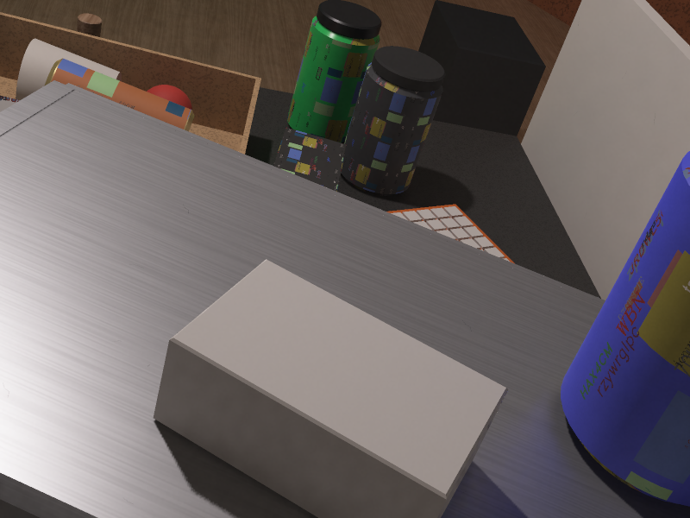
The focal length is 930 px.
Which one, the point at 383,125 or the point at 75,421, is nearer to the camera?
the point at 75,421

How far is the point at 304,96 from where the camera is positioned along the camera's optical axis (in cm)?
107.5

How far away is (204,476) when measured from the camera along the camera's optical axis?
28.4 centimetres

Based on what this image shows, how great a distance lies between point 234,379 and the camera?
27.2cm

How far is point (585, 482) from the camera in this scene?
0.326 meters

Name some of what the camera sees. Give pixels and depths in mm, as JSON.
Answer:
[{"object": "box", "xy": [324, 401], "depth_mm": 273}, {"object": "jar", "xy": [334, 68], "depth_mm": 1042}]

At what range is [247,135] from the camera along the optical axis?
920 mm

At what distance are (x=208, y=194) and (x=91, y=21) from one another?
758mm

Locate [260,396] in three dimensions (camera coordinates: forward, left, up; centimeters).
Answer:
(27.0, 2.5, -4.0)

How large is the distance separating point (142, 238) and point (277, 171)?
0.298 ft

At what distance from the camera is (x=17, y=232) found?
1.159ft

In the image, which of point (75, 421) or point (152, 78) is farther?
point (152, 78)

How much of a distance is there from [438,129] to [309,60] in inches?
9.44

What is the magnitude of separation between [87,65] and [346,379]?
74.9cm

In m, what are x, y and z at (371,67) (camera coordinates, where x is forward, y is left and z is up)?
(0.993, -0.028, 0.203)

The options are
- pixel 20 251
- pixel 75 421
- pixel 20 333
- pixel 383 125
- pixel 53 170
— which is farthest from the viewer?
pixel 383 125

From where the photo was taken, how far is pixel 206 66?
101.8 centimetres

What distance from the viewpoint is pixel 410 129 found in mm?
992
